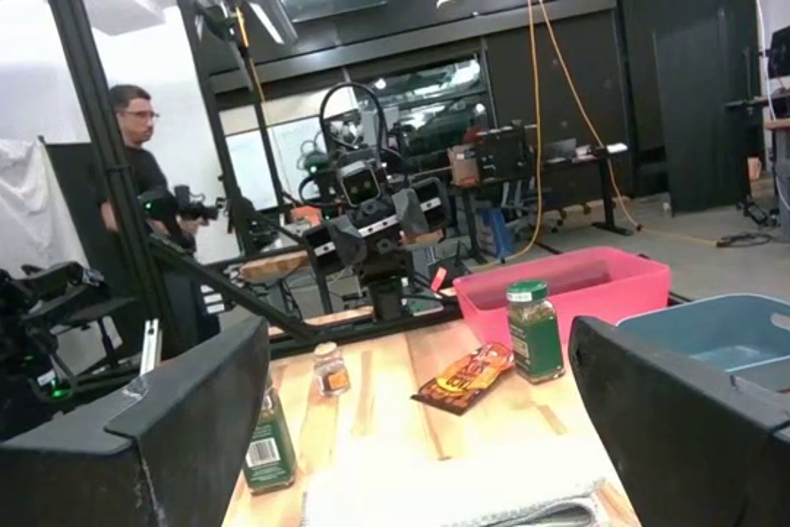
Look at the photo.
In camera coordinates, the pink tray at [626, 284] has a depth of 23 inches.
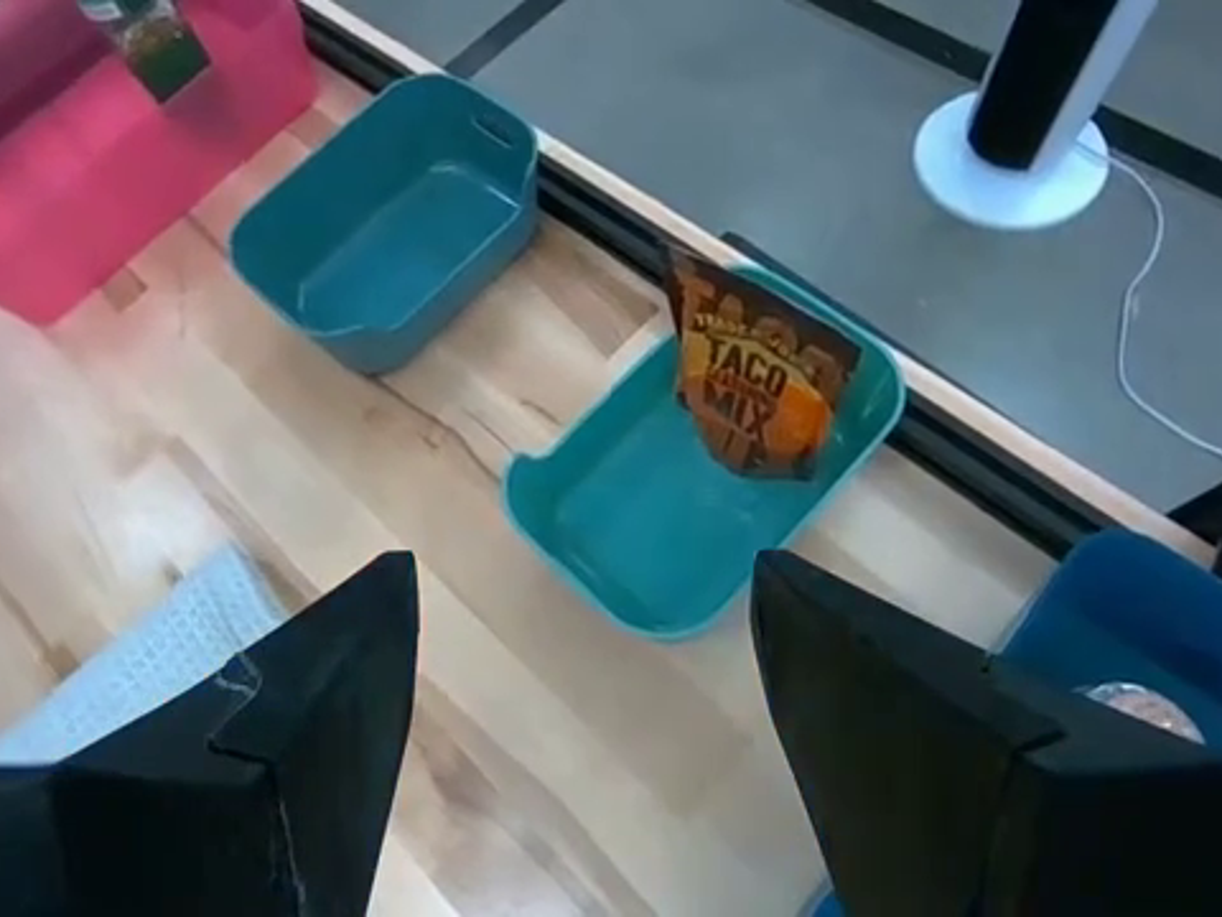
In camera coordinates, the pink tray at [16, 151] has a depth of 22 inches.
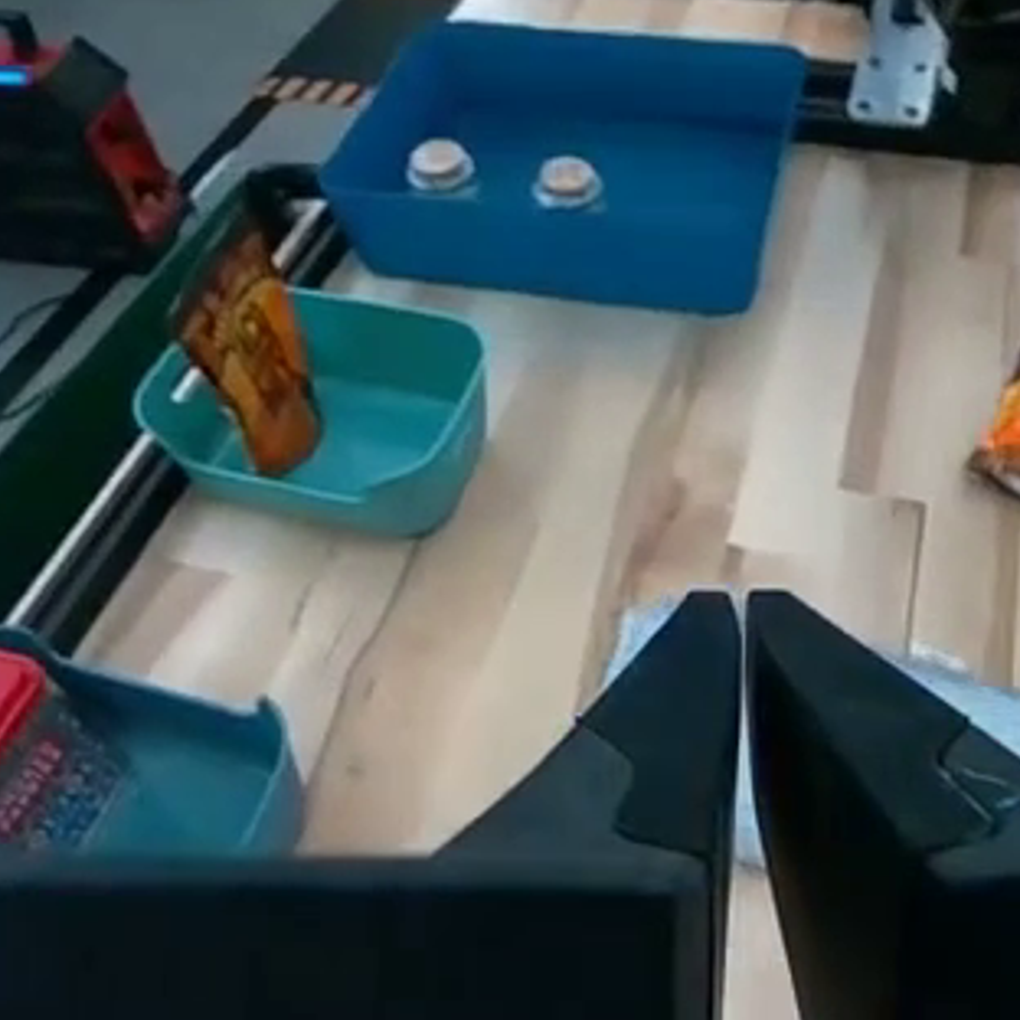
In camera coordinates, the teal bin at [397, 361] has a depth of 22 inches.
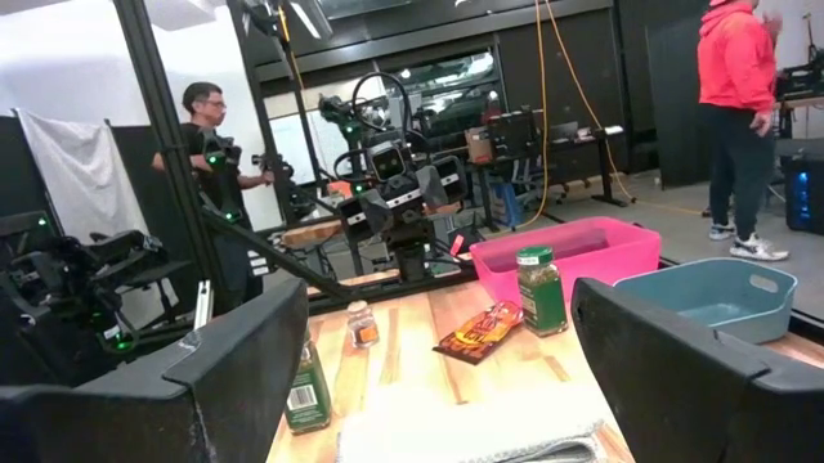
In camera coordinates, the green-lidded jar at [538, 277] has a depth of 20 inches.
